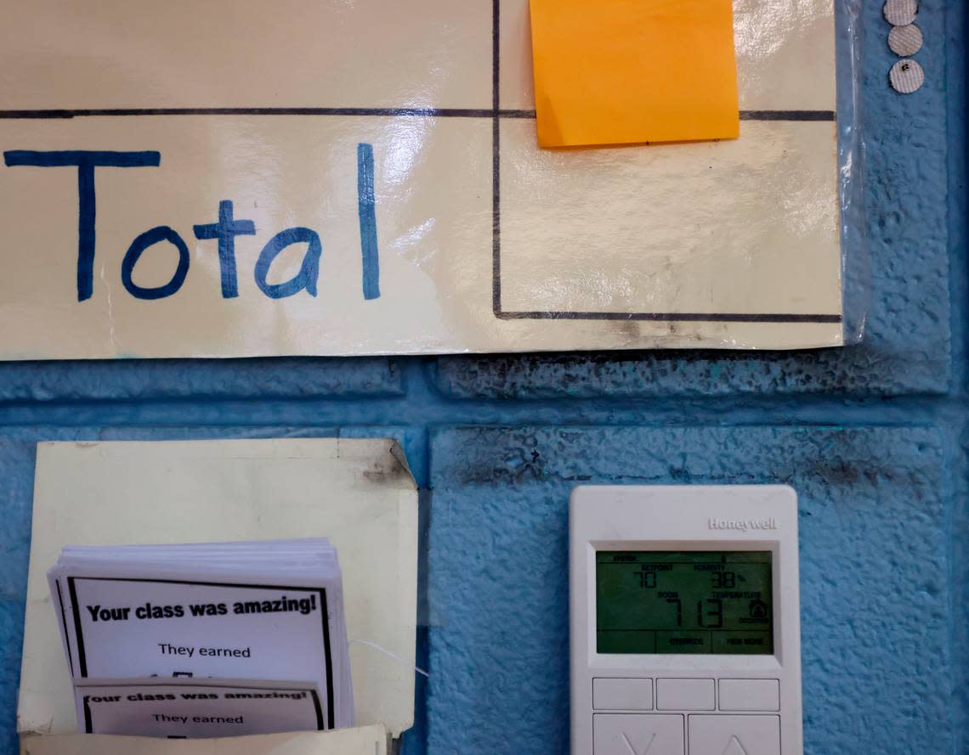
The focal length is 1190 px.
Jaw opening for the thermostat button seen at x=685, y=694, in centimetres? 2.2 cm
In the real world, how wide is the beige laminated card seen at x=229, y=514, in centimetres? 15.6 cm
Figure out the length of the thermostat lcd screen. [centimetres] 6.8 cm
